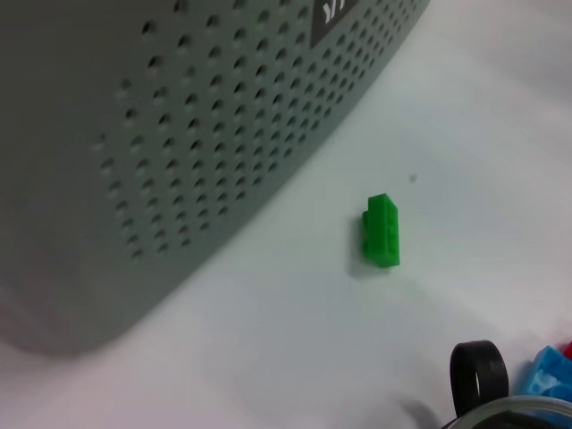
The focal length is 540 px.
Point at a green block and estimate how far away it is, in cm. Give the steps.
Position in the image: (380, 218)
Endpoints: (381, 195), (381, 266)
Size in the image = 266 − 195 = 71 px
Physical size ≈ 3.4 cm
Distance = focal length × physical size / size in the image = 540 × 3.4 / 71 = 25.9 cm
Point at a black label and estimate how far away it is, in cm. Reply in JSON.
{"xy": [328, 12], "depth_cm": 19.3}
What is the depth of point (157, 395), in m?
0.219
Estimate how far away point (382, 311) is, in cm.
24.6
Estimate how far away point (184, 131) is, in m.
0.162
